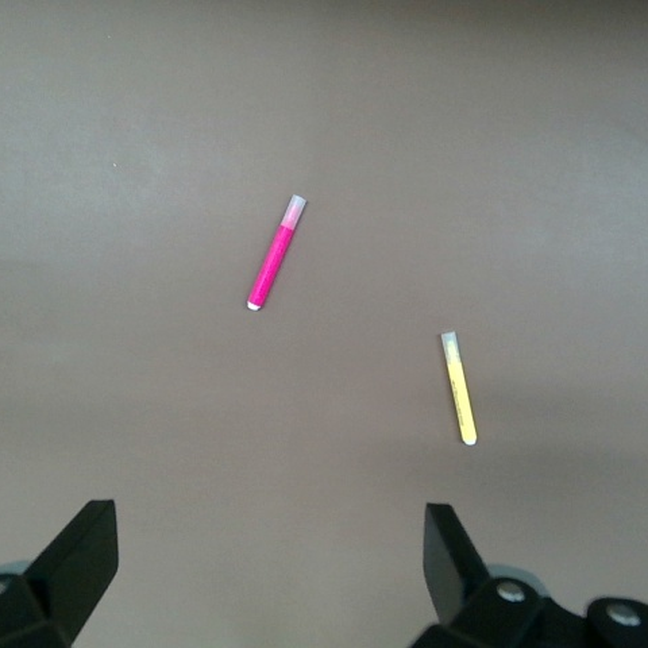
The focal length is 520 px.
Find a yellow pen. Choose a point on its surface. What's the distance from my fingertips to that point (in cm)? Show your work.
Where the fingertips would meet: at (276, 516), depth ≈ 16.4 cm
Yellow pen: at (459, 389), depth ≈ 58.8 cm
Forward = object depth − fingertip depth = 58.8 − 16.4 = 42.4 cm
Right of the fingertips ≈ 17.8 cm
Down from the fingertips ≈ 1.2 cm
Straight-line distance = √(forward² + right² + down²) = √(42.4² + 17.8² + 1.2²) = 46.0 cm
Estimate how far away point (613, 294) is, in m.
0.58
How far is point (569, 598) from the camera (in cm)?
62.6
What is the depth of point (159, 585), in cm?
63.6
